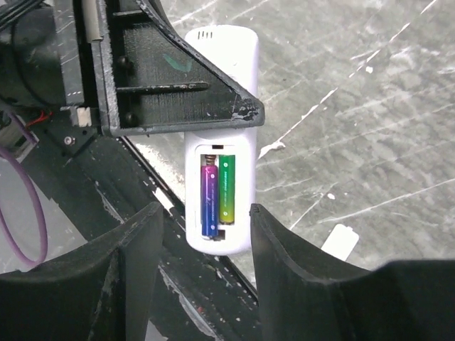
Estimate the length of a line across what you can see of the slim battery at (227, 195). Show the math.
Physical size ≈ 4.3 cm
Endpoints: (227, 155), (227, 224)
Size in pixels = 224 - 155 = 69 px
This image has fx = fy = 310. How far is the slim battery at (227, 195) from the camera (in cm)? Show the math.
Depth = focal length · physical size / size in pixels = 310 · 4.3 / 69 = 19.3 cm
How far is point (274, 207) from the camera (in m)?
0.349
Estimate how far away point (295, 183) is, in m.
0.345
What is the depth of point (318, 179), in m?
0.340
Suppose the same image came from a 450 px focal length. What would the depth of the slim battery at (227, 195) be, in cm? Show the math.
Depth = focal length · physical size / size in pixels = 450 · 4.3 / 69 = 28.0 cm
